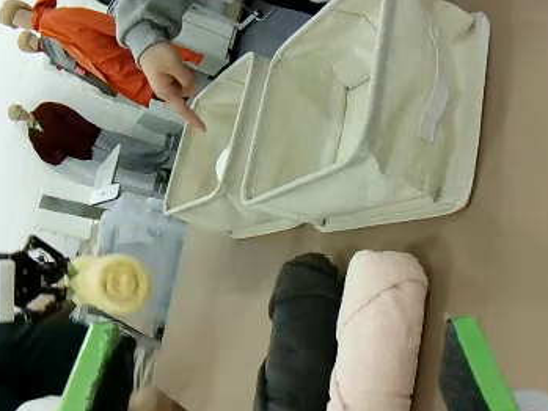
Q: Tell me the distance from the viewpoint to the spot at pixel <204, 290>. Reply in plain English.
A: In camera coordinates, the spot at pixel <204, 290> has a depth of 1071 millimetres.
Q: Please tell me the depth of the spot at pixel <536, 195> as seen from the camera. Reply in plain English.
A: Seen from the camera, the spot at pixel <536, 195> lies at a depth of 433 millimetres.
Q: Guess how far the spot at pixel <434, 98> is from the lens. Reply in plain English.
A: The spot at pixel <434, 98> lies at roughly 504 millimetres from the camera.
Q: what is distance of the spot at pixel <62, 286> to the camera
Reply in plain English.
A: The distance between the lens and the spot at pixel <62, 286> is 789 millimetres.
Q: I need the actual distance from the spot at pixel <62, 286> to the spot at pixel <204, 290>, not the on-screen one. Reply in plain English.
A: The segment joining the spot at pixel <62, 286> and the spot at pixel <204, 290> has a length of 337 millimetres.
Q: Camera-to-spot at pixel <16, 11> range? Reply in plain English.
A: The spot at pixel <16, 11> sits 2521 millimetres from the camera.
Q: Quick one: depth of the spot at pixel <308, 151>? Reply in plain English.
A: The depth at the spot at pixel <308, 151> is 750 millimetres.
